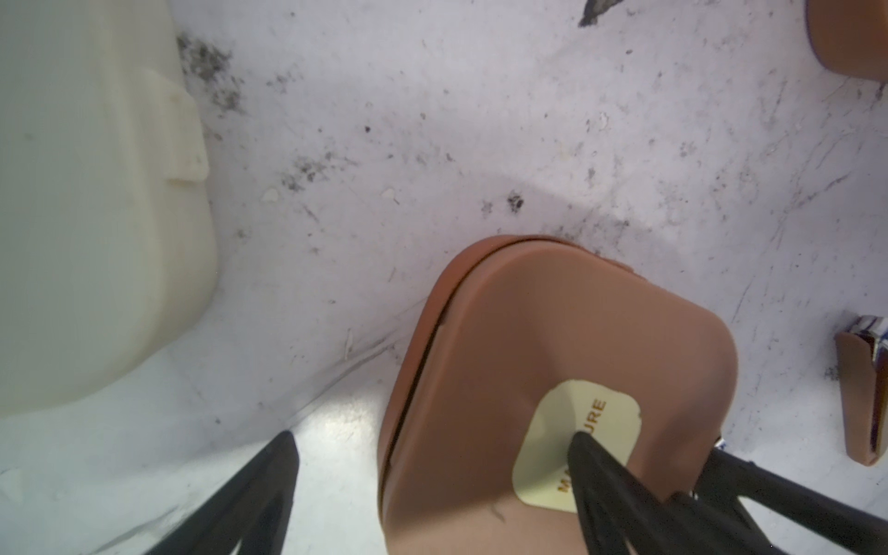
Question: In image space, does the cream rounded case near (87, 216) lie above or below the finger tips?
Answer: above

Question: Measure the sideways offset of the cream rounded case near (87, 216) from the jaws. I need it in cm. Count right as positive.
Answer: -6.9

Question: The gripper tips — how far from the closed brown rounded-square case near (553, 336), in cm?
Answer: 4.7

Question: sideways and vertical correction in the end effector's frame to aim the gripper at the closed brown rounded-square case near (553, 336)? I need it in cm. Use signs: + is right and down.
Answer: (3.3, -3.3)

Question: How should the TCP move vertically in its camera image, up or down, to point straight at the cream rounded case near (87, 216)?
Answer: up

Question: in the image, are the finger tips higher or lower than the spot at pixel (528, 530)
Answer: higher

